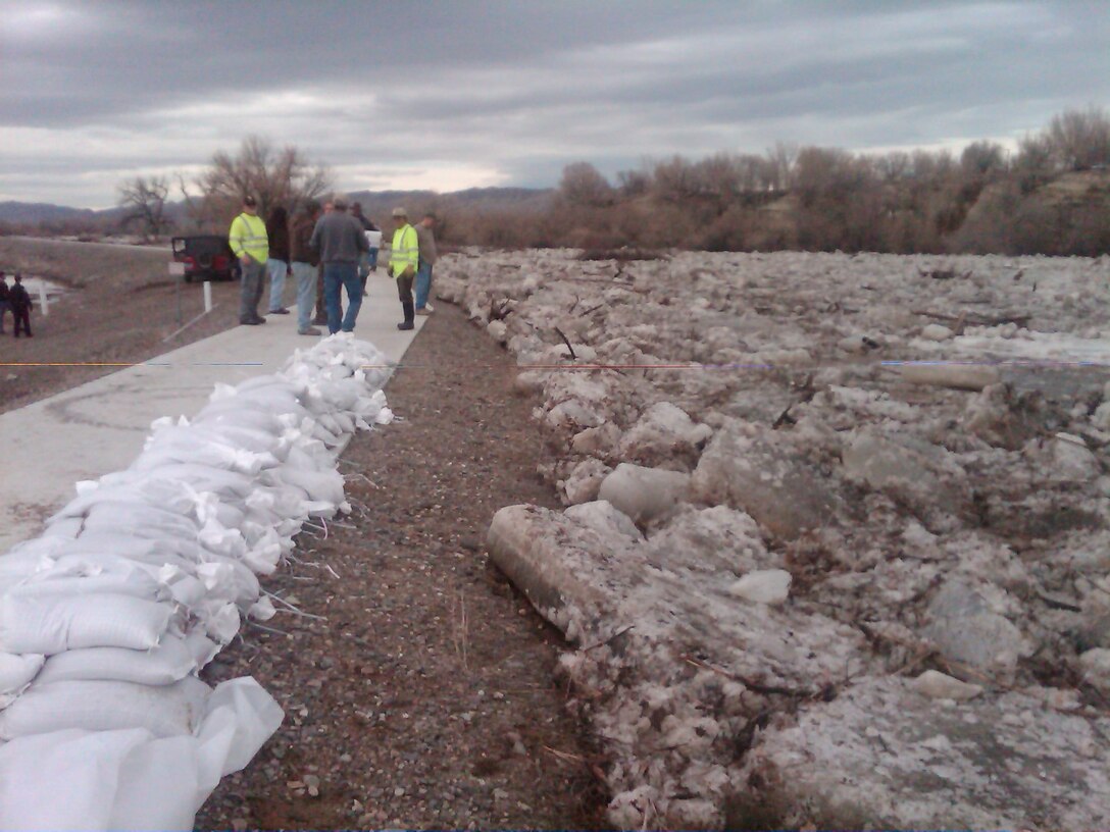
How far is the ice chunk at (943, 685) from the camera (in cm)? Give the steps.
Edges: (915, 678), (975, 698)
Real span ≈ 25.6 cm
Span in pixels = √((975 - 915)² + (698 - 678)²) = 63 px
Focal length ≈ 1010 px
Depth = focal length · real span / span in pixels = 1010 · 25.6 / 63 = 410.4 cm
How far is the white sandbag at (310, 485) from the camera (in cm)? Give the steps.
Edges: (280, 479), (344, 483)
Real span ≈ 32.6 cm
Span in pixels = √((344 - 280)² + (483 - 479)²) = 64 px
Depth = focal length · real span / span in pixels = 1010 · 32.6 / 64 = 514.5 cm
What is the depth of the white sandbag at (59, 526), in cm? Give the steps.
Edges: (44, 530), (80, 529)
Real span ≈ 13.8 cm
Span in pixels = √((80 - 44)² + (530 - 529)²) = 36 px
Depth = focal length · real span / span in pixels = 1010 · 13.8 / 36 = 387.2 cm
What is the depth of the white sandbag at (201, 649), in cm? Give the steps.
Edges: (187, 636), (212, 659)
Real span ≈ 11.8 cm
Span in pixels = √((212 - 187)² + (659 - 636)²) = 34 px
Depth = focal length · real span / span in pixels = 1010 · 11.8 / 34 = 350.5 cm
